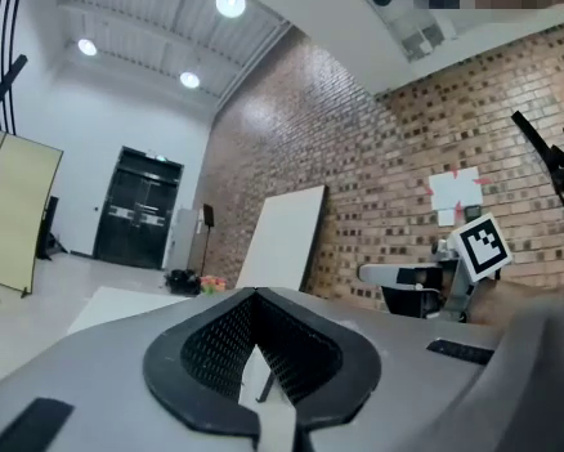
How much distance lies between the spot at (177, 175) and the spot at (376, 226), point to point? Answer in feet. 18.8
Can you tell how far the spot at (240, 258) is from the camera? Answer in feet. 8.9
Of the spot at (358, 129) and the spot at (177, 175), which lies nearer to the camera? spot at (358, 129)
